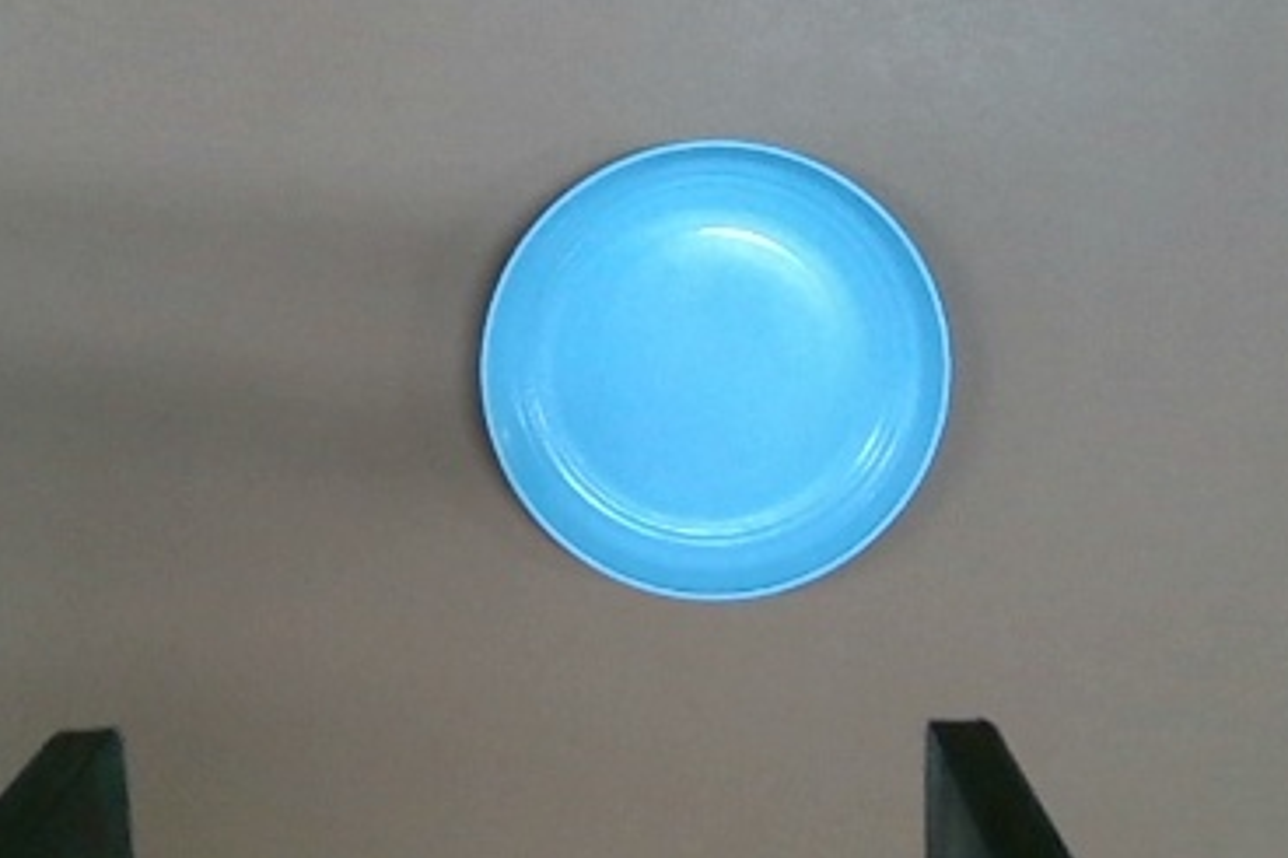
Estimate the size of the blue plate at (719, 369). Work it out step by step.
Physical size ~ 19.6 cm
Edges: (484, 369), (950, 369)
Apparent size = 950 - 484 = 466 px
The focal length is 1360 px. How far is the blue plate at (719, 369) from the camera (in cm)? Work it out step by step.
Depth = focal length * physical size / apparent size = 1360 * 19.6 / 466 = 57.2 cm
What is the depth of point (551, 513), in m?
0.582
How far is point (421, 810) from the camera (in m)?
0.619
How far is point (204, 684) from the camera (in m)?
0.613
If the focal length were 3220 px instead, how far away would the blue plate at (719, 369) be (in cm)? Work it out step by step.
Depth = focal length * physical size / apparent size = 3220 * 19.6 / 466 = 135.4 cm
